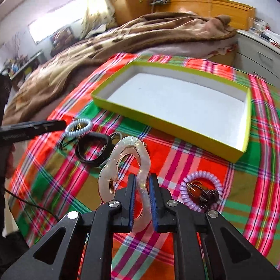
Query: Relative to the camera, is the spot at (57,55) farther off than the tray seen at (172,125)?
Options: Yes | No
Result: Yes
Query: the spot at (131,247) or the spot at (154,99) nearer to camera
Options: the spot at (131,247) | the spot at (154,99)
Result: the spot at (131,247)
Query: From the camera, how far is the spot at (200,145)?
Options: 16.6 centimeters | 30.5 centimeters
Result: 16.6 centimeters
